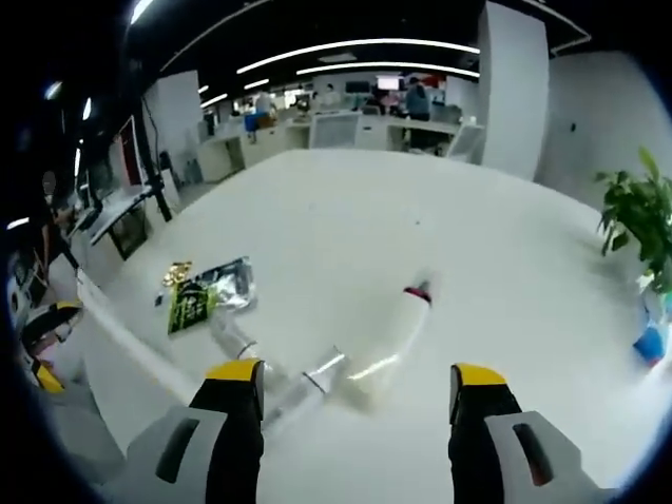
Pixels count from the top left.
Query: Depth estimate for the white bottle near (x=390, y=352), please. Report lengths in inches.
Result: ~7.5 in
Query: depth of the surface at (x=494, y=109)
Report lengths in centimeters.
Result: ~157.7 cm
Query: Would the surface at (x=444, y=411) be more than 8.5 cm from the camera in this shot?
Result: Yes
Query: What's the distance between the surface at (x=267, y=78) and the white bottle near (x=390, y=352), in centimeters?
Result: ~604.7 cm
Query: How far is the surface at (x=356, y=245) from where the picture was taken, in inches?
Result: ~14.7 in
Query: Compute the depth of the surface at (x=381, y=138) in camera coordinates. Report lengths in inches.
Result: ~78.5 in
